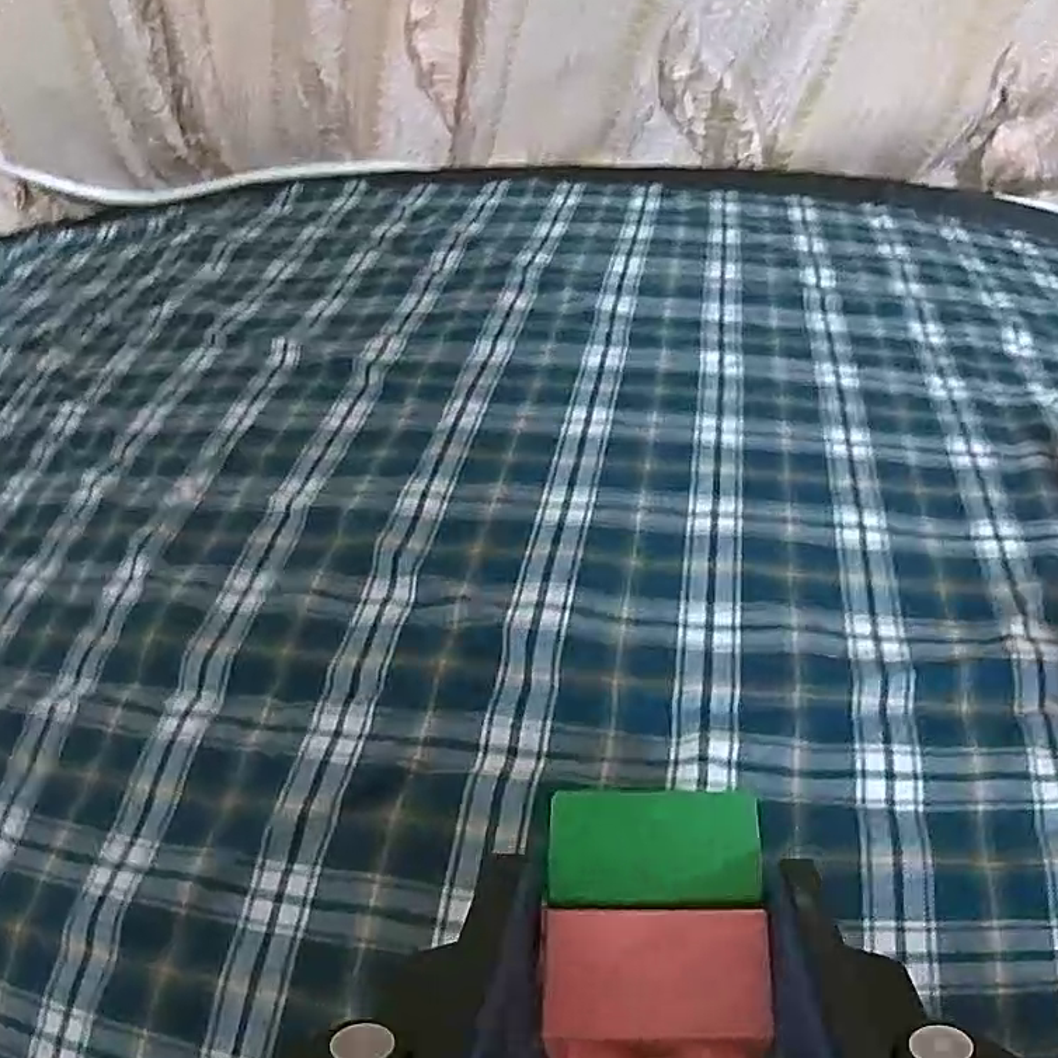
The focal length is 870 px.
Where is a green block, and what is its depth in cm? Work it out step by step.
Location: (615, 846)
Opposite edges: (547, 848), (761, 848)
Size in the image = 761 − 547 = 214 px
Real size ≈ 2.7 cm
Depth = focal length × real size ÷ size in the image = 870 × 2.7 ÷ 214 = 11.0 cm
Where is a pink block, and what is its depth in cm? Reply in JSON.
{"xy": [646, 992], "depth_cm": 9.4}
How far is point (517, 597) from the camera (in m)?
0.201
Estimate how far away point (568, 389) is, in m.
0.261
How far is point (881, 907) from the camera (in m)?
0.153
